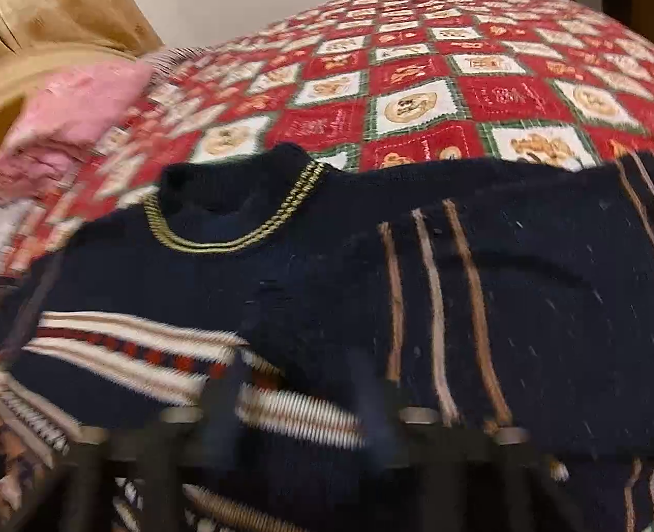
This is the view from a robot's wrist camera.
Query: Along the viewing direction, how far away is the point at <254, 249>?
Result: Estimated at 7.5 inches.
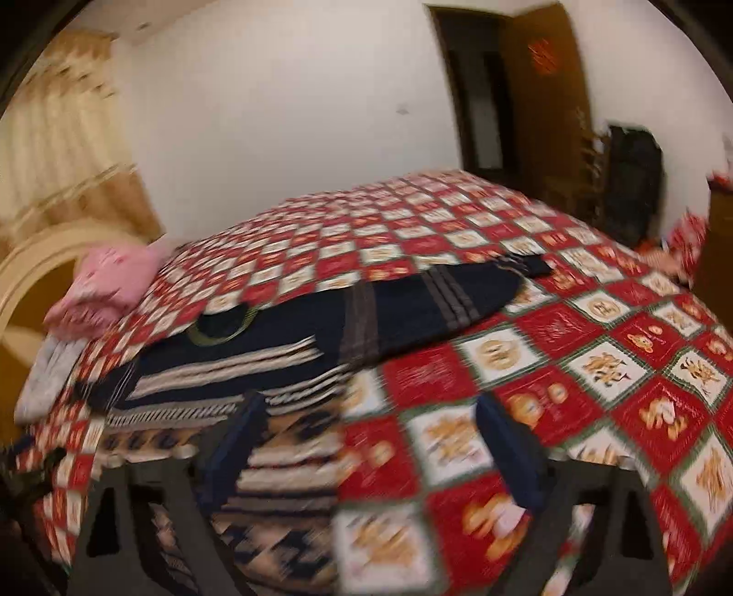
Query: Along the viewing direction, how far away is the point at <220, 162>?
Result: Estimated at 58.2 inches.
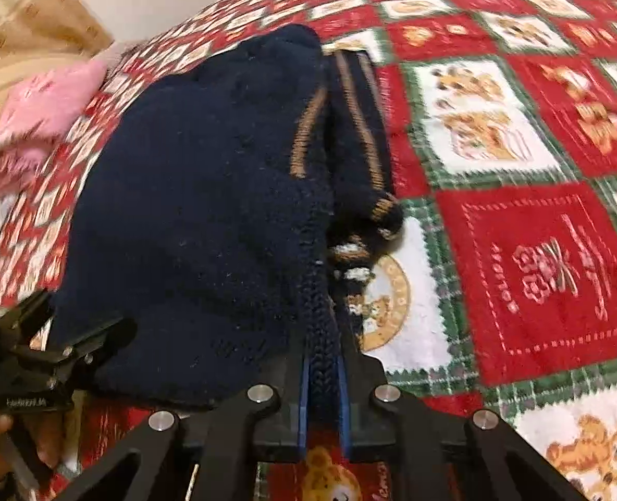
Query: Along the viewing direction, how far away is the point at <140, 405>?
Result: Estimated at 6.3 inches.
